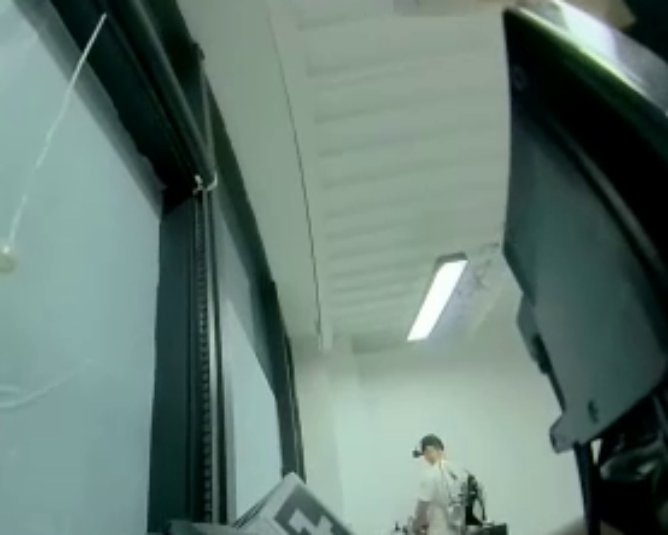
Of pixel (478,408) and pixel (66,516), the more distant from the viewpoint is pixel (478,408).
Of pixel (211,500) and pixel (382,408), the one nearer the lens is pixel (211,500).
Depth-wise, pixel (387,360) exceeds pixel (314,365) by 0.55 m.
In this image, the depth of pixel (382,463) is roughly 2.93 m.
